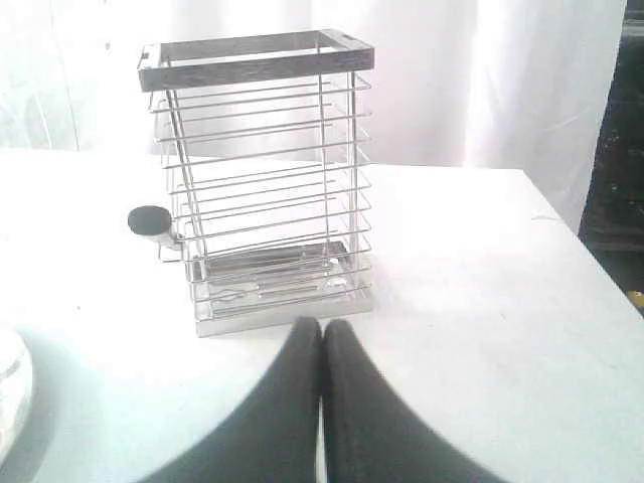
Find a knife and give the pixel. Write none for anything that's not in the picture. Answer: none
Can you see the holder? Yes or no? Answer: yes
